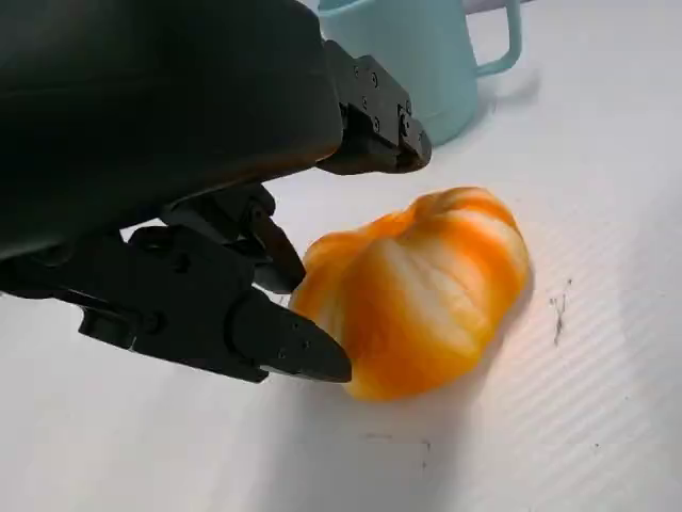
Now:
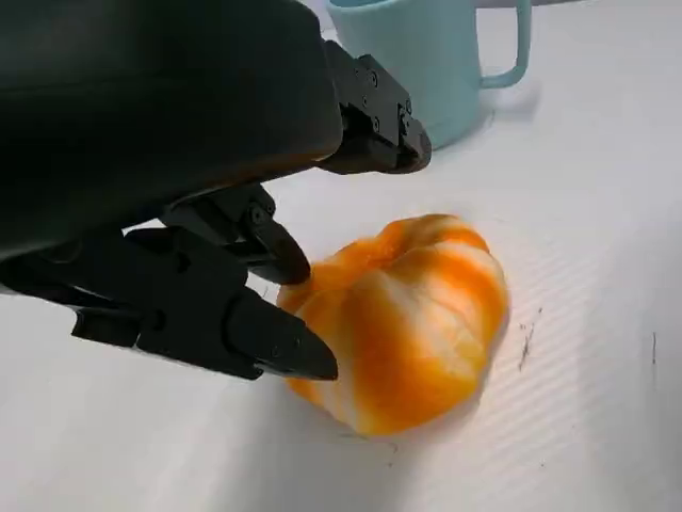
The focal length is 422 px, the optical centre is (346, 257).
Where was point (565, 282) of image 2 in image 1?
[592, 249]
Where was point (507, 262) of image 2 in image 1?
[527, 239]
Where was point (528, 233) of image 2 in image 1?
[545, 207]
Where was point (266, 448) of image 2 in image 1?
[288, 461]
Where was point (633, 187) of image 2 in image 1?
[651, 147]
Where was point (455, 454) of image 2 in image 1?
[496, 444]
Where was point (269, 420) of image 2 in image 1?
[289, 431]
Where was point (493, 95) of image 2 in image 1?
[491, 87]
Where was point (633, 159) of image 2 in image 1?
[646, 122]
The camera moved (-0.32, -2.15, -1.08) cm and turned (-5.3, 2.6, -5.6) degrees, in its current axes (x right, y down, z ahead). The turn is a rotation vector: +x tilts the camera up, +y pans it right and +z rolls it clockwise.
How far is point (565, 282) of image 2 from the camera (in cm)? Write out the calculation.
In image 1: (592, 249)
Lens distortion: small
Corrected for the turn = (592, 249) rotated by (5.3, -2.6, 5.6) degrees = (569, 233)
Shift in y = 233 - 282 = -49 px
Pixels from centre = 233 - 257 = -24 px
Depth = (focal length · move down - pixels from centre · move ahead) / shift = (422 · (-2.15) - (-24) · (-1.08)) / (-49) = (-907.3 - 25.92) / (-49) = -933.22 / (-49) = 19.0 cm
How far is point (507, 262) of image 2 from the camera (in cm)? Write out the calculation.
In image 1: (527, 239)
Lens distortion: small
Corrected for the turn = (527, 239) rotated by (5.3, -2.6, 5.6) degrees = (509, 217)
Shift in y = 217 - 262 = -45 px
Pixels from centre = 217 - 257 = -40 px
Depth = (focal length · move down - pixels from centre · move ahead) / shift = (422 · (-2.15) - (-40) · (-1.08)) / (-45) = (-907.3 - 43.2) / (-45) = -950.5 / (-45) = 21.1 cm
